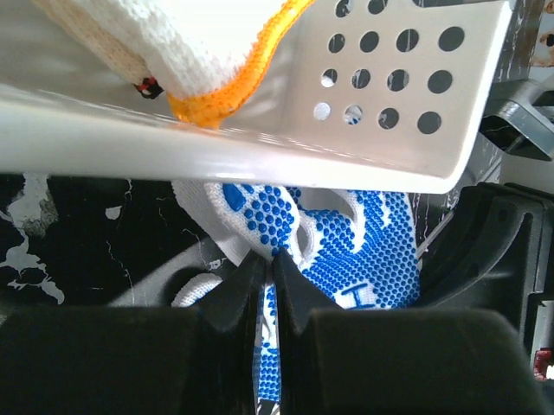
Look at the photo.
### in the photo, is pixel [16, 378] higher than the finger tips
no

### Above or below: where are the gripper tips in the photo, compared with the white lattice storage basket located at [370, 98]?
below

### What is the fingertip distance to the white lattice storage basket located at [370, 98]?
0.078 metres

